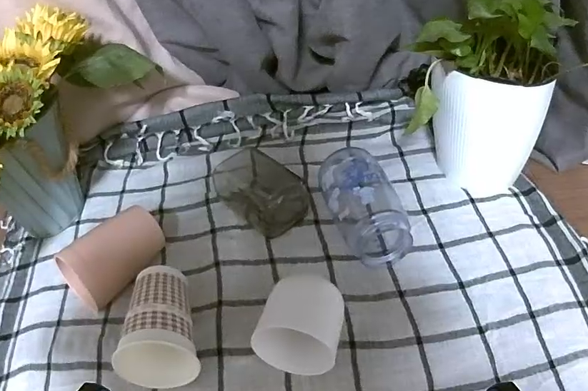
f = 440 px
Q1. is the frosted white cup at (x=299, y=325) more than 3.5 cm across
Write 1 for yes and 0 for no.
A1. 1

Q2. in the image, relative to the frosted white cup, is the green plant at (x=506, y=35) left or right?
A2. right

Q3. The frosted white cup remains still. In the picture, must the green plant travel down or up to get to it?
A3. down

